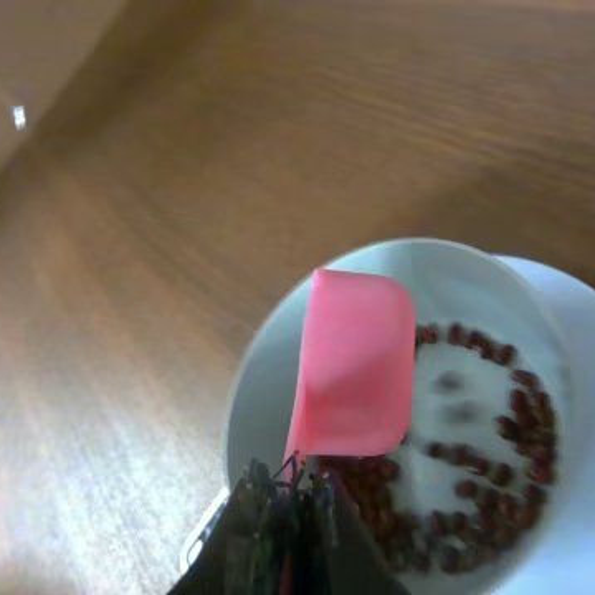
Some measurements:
Who's farther from the camera here, the pink scoop or the bowl?
a. the pink scoop b. the bowl
b.
Any idea how far the bowl seen at (x=465, y=288) is from the pink scoop seen at (x=351, y=415)?
a. 0.161 m b. 0.106 m
b.
How wide is the pink scoop, for grasping purposes?
a. 0.011 m b. 0.023 m
b.
Roughly how long would you say the pink scoop is?
a. 0.037 m b. 0.053 m
a.
